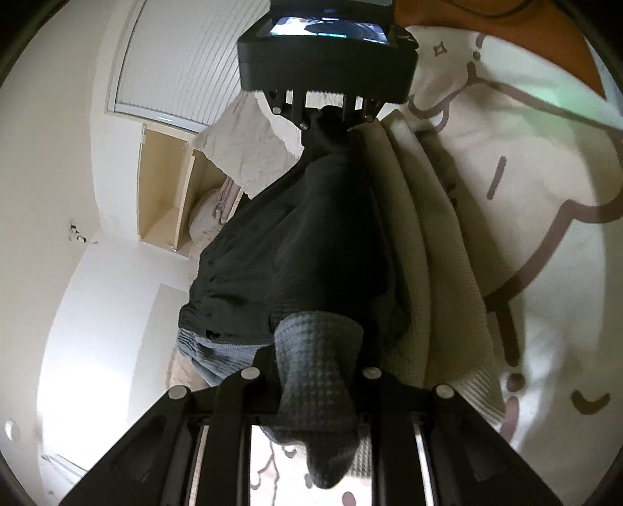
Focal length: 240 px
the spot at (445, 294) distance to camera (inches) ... 5
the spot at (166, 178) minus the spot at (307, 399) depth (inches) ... 46
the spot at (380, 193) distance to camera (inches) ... 6
